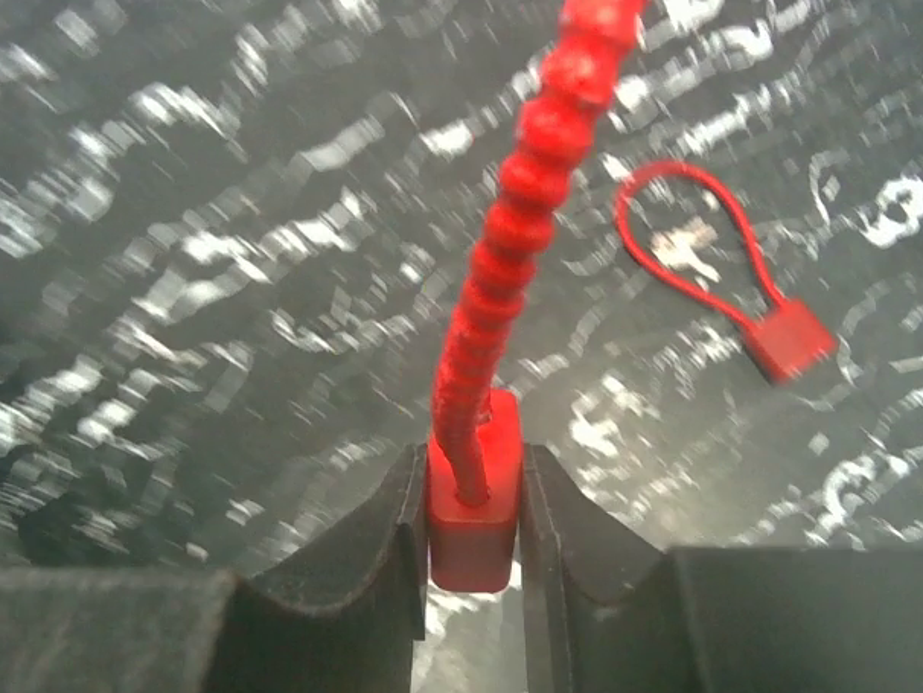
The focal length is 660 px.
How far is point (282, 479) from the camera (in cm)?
36.8
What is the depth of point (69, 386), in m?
0.393
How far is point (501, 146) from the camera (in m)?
0.386
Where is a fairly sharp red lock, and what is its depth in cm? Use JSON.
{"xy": [789, 341], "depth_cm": 32.9}
